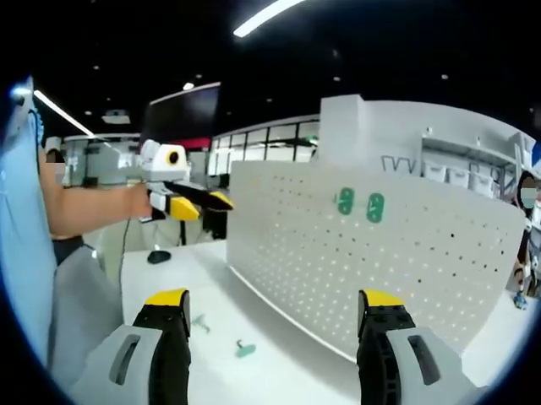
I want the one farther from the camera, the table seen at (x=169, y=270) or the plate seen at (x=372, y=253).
the table
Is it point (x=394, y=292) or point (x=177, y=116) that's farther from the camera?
point (x=177, y=116)
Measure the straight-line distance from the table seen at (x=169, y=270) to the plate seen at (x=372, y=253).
23.0 inches
